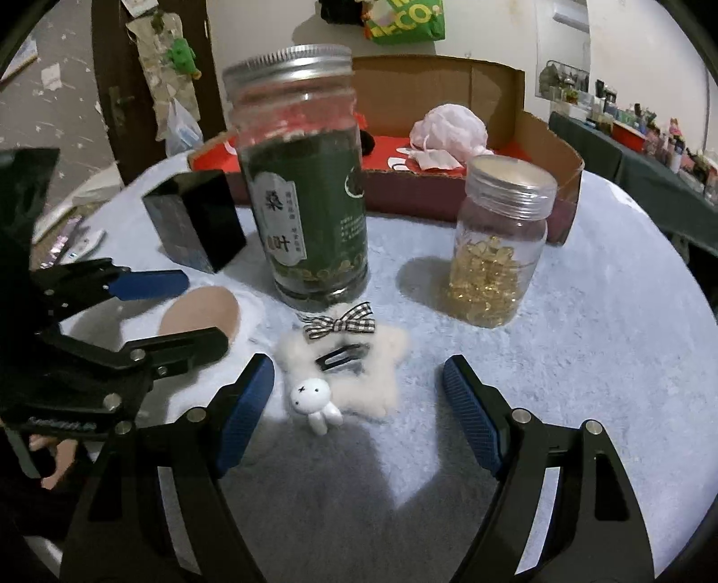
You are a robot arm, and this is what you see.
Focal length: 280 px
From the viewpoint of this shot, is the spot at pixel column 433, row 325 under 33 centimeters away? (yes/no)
Yes.
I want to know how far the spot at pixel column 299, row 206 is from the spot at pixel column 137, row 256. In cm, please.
22 centimeters.
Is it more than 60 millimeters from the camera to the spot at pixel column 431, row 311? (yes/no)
Yes.
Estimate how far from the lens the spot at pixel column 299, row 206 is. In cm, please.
11 centimeters.
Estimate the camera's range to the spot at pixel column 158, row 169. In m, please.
0.45 meters.
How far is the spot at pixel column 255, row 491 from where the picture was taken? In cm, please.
8 centimeters.
